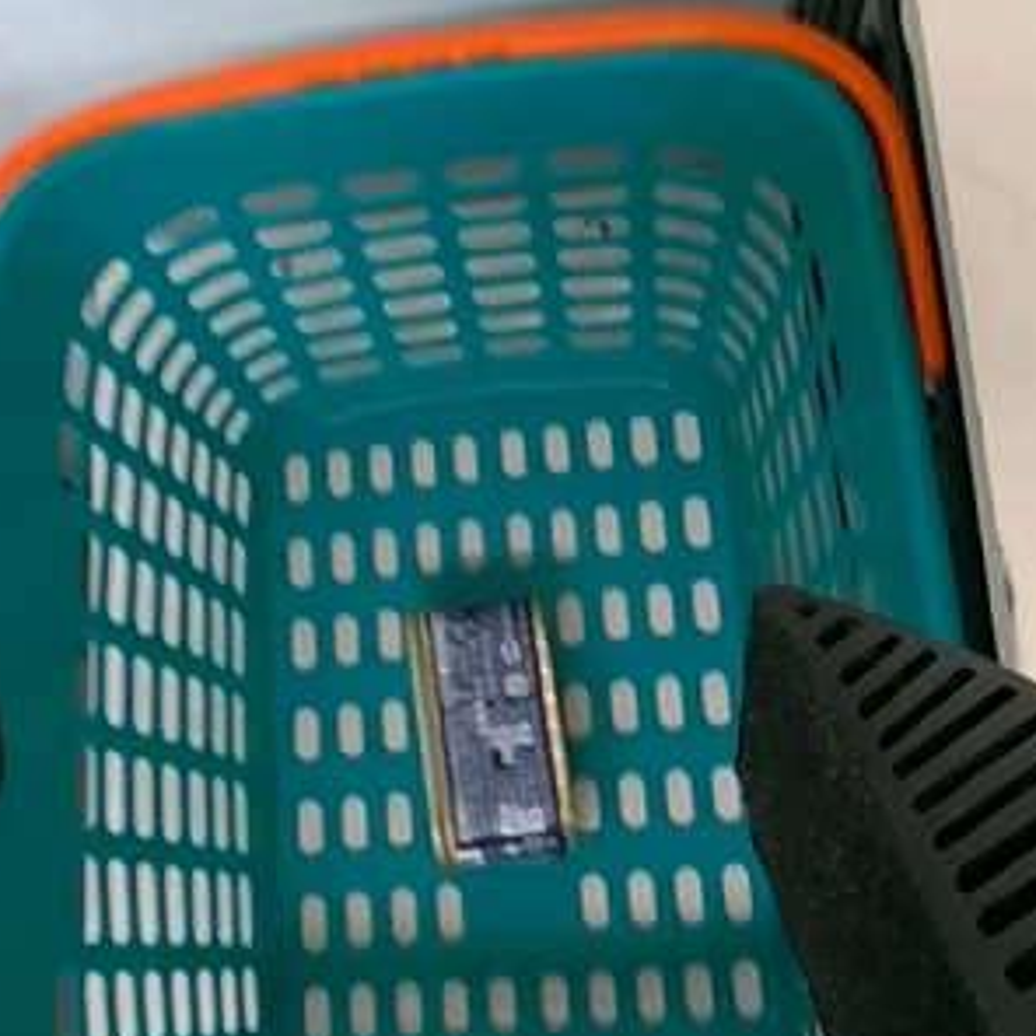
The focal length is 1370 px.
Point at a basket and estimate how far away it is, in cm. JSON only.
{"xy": [33, 855], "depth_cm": 38.2}
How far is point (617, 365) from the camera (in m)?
0.561
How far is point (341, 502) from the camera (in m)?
0.578
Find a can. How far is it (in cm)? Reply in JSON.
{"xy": [495, 733], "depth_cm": 49.0}
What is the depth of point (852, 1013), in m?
0.105
